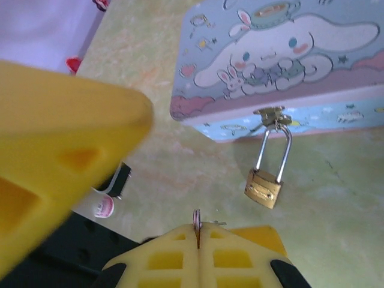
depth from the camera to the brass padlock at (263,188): 7.9 in.
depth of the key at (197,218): 3.6 in.
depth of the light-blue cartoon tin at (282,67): 6.4 in.
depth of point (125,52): 17.2 in.
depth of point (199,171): 10.5 in.
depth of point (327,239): 7.1 in.
